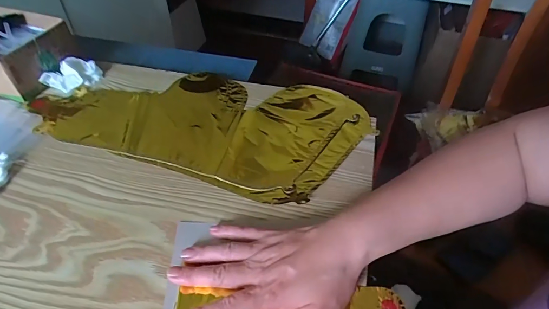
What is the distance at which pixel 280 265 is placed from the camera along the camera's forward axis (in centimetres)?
29.3

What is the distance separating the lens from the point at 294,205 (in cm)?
37.5

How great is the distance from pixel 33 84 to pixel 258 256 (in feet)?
1.448

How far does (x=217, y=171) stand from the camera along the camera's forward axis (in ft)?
1.349

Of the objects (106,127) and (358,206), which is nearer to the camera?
(358,206)

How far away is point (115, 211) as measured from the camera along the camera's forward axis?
374 millimetres

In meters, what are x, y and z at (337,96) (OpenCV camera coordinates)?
(0.094, -0.087, 0.513)

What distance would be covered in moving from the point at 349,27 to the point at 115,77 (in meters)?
1.740

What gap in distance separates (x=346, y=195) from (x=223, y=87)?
26.7 cm

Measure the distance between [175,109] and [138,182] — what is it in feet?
0.448

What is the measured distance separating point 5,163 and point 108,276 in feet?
0.706

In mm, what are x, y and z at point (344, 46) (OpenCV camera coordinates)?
(426, -659, 2105)

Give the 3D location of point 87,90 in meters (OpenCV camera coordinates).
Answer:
(-0.285, -0.098, 0.524)

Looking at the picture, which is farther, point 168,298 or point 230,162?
point 230,162

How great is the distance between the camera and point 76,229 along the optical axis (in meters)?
0.358

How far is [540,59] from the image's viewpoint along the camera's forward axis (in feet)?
2.717

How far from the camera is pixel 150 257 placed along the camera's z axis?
13.21 inches

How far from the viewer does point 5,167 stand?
407 mm

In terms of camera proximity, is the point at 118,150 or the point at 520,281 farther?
the point at 520,281

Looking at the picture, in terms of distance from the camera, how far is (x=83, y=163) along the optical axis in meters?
0.423

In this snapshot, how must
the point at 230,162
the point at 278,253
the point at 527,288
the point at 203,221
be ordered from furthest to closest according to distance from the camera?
the point at 527,288 → the point at 230,162 → the point at 203,221 → the point at 278,253

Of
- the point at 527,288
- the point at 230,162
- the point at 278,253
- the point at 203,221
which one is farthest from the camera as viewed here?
the point at 527,288

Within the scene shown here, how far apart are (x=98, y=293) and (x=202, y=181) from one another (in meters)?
0.151
